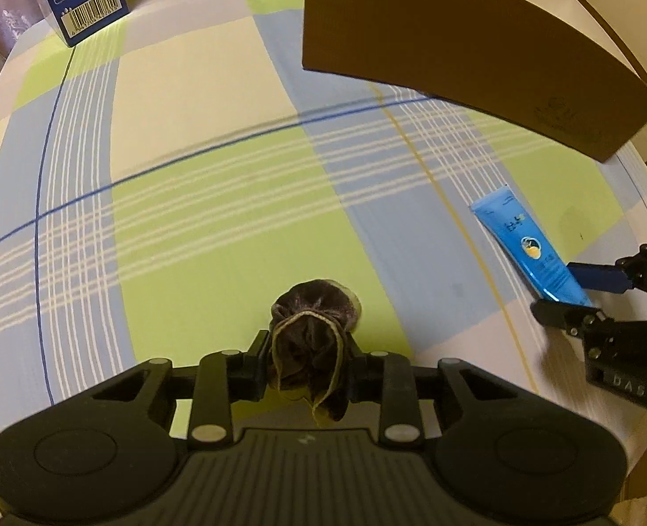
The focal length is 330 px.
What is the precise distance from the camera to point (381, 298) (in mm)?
186

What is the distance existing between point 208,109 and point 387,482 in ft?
0.836

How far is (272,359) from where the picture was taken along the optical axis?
0.430 ft

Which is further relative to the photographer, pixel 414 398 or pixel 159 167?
pixel 159 167

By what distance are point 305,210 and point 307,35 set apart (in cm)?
14.3

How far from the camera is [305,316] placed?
0.455ft

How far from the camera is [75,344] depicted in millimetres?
156

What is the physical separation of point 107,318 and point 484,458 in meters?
0.197

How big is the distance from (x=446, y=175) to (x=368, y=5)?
0.137 meters

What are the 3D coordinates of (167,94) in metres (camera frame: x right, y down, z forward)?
(-0.128, -0.140, 0.226)

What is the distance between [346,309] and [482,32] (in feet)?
0.714

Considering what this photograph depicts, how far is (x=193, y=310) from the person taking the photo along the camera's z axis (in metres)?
0.173

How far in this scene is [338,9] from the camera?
184 mm

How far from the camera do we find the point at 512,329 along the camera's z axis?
7.28 inches

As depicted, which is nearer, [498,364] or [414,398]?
[414,398]

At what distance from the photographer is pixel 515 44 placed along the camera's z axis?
17.5cm

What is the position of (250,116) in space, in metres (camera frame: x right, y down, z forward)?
(-0.053, -0.108, 0.223)

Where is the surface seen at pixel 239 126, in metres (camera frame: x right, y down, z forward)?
(-0.060, -0.099, 0.219)

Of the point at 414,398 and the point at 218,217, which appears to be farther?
the point at 218,217

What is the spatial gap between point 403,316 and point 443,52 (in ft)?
0.650

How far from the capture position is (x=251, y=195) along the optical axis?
7.91 inches

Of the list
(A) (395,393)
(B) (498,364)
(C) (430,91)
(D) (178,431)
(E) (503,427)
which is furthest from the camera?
(C) (430,91)

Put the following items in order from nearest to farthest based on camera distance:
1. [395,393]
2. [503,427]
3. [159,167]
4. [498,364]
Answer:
[503,427] → [395,393] → [498,364] → [159,167]
